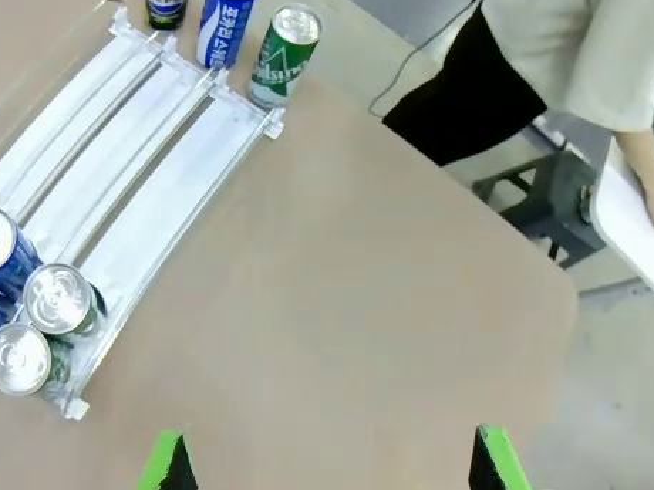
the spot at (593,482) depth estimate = 163 centimeters.
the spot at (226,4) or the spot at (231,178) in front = The spot at (226,4).
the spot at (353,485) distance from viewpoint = 50 centimeters.
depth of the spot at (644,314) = 193 centimeters.
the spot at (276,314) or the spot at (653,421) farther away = The spot at (653,421).
